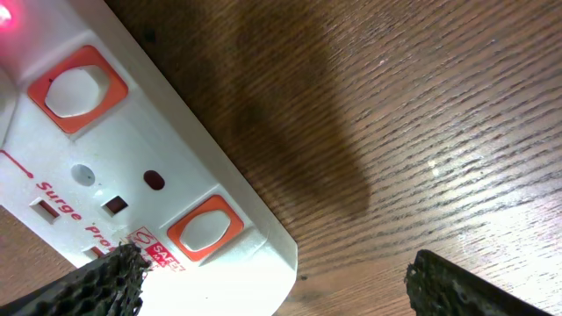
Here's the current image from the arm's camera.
The orange switch at (81, 88) left of the gripper?
Answer: yes
Vertical misalignment, gripper frame, to the orange switch at (81, 88): how much and which way?
Answer: 5.7 cm up
